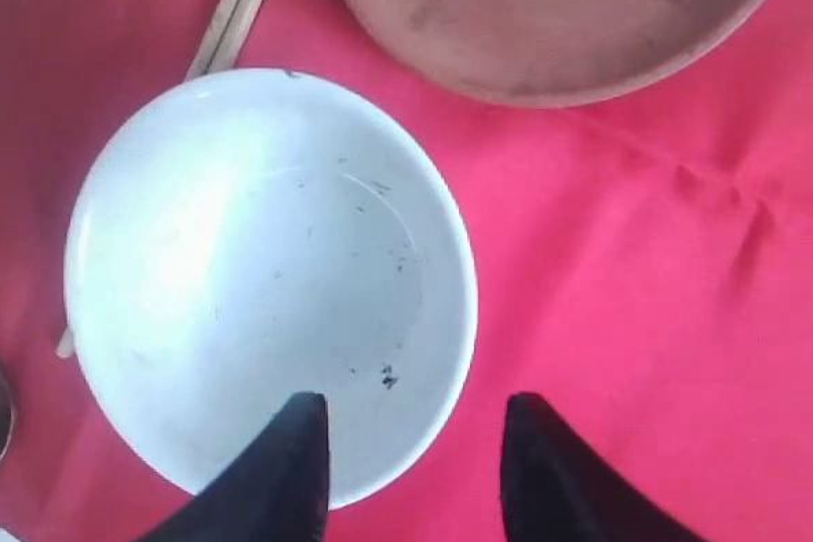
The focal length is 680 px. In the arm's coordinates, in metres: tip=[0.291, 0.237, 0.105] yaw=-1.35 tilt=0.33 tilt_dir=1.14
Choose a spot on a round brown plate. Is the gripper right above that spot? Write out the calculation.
Round brown plate: at (544, 28)
Spot straight below the gripper: (474, 346)
Offset right in the image ≈ 0.010 m
Offset up in the image ≈ 0.088 m
Image right, in the arm's axes = (cos(yaw), sin(yaw)) = (cos(-1.35), sin(-1.35)) = (0.219, -0.976)
Image up, in the arm's axes = (-sin(yaw), cos(yaw)) = (0.976, 0.219)
Move = offset right · image right + offset up · image up = 0.010 · (0.219, -0.976) + 0.088 · (0.976, 0.219) = (0.088, 0.010) m
New position = tip + move = (0.291, 0.237) + (0.088, 0.010) = (0.379, 0.247) m
Distance to move = √(0.088² + 0.010²) = 0.089 m
Lined up (within 0.02 m)? 0.089 ≥ 0.02, so no
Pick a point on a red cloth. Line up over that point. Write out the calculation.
Red cloth: at (664, 242)
Spot straight below the gripper: (474, 346)
Offset right in the image ≈ 0.050 m
Offset up in the image ≈ 0.023 m
Image right, in the arm's axes = (cos(yaw), sin(yaw)) = (cos(-1.35), sin(-1.35)) = (0.219, -0.976)
Image up, in the arm's axes = (-sin(yaw), cos(yaw)) = (0.976, 0.219)
Move = offset right · image right + offset up · image up = 0.050 · (0.219, -0.976) + 0.023 · (0.976, 0.219) = (0.033, -0.044) m
New position = tip + move = (0.291, 0.237) + (0.033, -0.044) = (0.324, 0.193) m
Distance to move = √(0.033² + (-0.044)²) = 0.055 m
Lined up before the move (within 0.02 m)? 0.055 ≥ 0.02, so no
